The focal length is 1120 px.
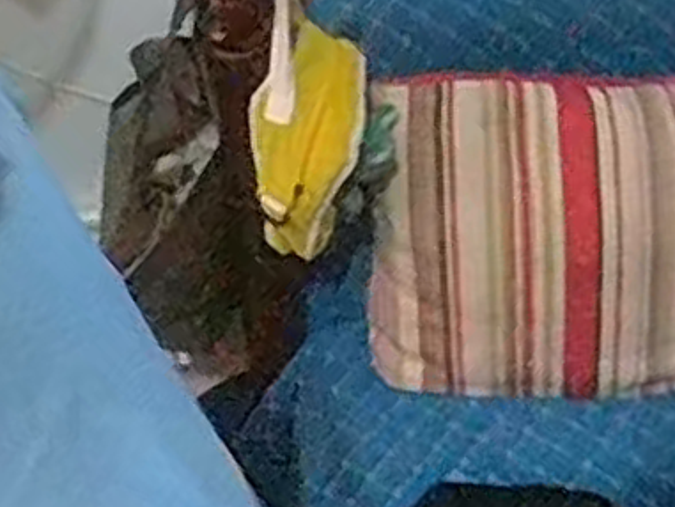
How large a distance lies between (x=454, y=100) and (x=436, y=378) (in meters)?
0.308

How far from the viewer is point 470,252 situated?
1169 millimetres

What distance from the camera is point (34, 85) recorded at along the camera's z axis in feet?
4.688

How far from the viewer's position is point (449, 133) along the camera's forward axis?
1.118 m

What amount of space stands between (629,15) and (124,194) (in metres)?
0.581

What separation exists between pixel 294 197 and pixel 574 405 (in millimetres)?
405

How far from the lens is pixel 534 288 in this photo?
118.3cm

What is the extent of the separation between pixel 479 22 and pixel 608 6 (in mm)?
140

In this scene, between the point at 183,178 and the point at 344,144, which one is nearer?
the point at 344,144

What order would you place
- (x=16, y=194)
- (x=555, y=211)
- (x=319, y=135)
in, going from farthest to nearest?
(x=555, y=211), (x=319, y=135), (x=16, y=194)

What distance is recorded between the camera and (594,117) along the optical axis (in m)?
1.127

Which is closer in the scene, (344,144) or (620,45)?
(344,144)

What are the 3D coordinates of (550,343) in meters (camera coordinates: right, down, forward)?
(0.224, 0.094, 1.200)

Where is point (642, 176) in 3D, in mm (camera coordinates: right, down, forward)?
(307, -78, 1144)

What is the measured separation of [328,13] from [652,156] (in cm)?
38.9

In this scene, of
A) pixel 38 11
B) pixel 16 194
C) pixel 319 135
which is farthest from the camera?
pixel 38 11

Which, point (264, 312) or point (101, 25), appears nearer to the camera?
point (264, 312)

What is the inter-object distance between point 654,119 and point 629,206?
91 millimetres

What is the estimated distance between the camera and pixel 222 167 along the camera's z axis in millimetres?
1185

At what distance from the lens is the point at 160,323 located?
127.0cm

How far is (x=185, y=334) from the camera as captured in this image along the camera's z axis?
127.5 cm

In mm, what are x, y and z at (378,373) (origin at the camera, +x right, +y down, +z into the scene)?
(44, 131, 1233)

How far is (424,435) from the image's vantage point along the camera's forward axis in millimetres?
1209
